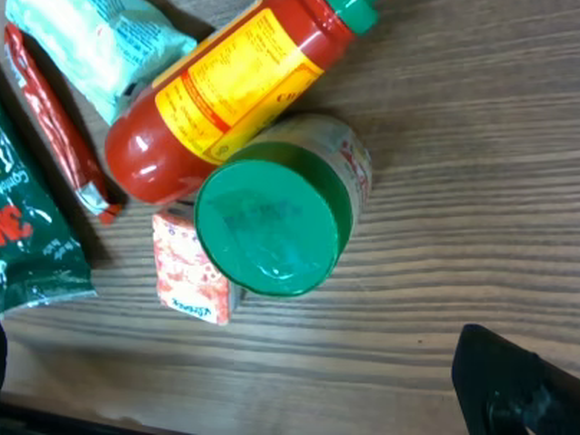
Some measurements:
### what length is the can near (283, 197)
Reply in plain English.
I'd guess 3.6 inches.

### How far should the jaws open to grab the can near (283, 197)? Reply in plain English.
Around 2.4 inches across.

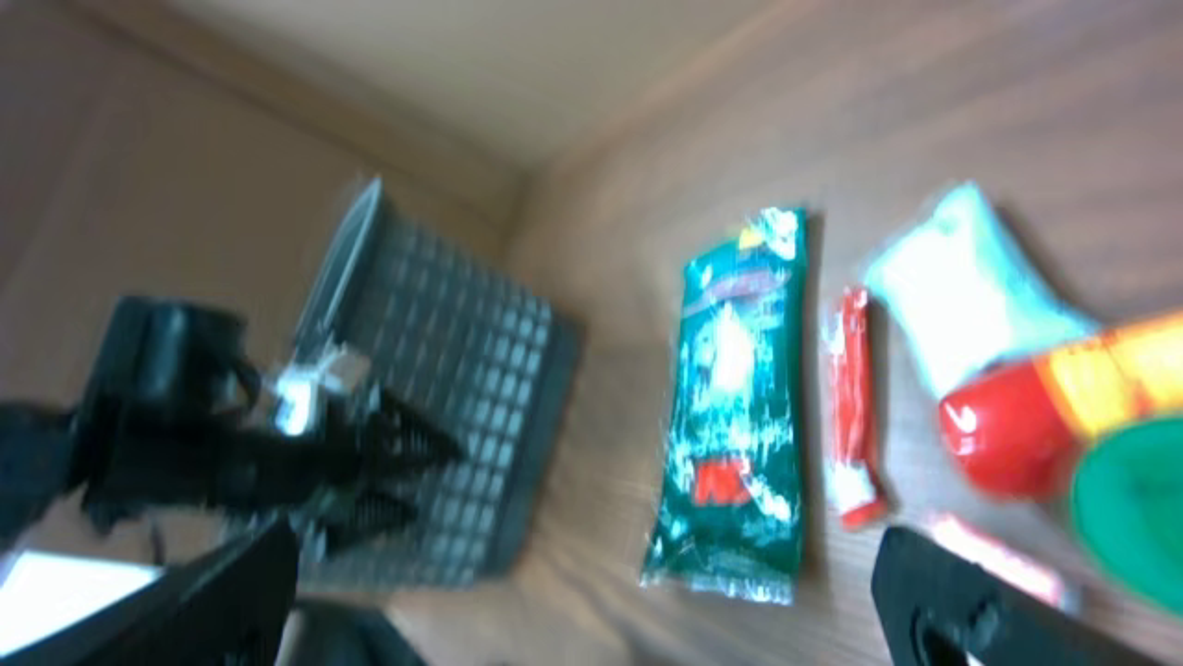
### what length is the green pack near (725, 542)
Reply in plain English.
I'd guess 11.8 inches.

